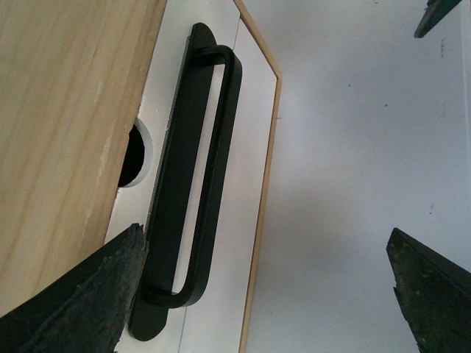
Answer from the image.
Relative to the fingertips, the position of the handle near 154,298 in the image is lower.
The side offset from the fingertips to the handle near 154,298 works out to 54 mm left.
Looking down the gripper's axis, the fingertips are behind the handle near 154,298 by 26 mm.
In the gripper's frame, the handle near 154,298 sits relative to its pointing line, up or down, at 68 mm down.
